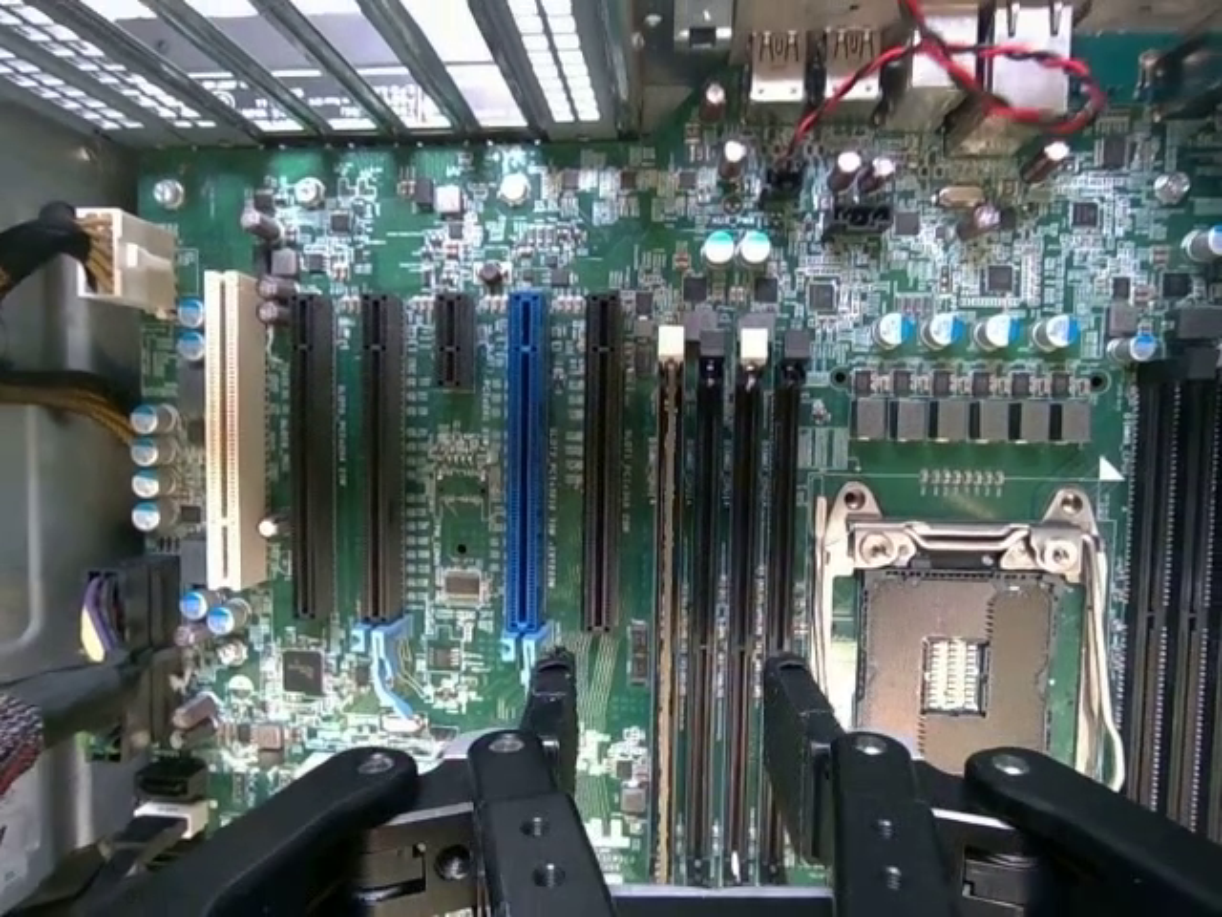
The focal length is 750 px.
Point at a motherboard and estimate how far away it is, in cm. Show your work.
Position in the image: (663, 411)
Edges: (149, 536), (1138, 441)
Span in the image = sqrt((1138 - 149)^2 + (536 - 441)^2) = 994 px
Real span ≈ 27.6 cm
Distance = focal length * real span / span in the image = 750 * 27.6 / 994 = 20.8 cm
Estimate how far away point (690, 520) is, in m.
0.204
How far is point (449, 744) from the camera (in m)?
0.215
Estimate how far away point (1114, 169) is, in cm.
19.2
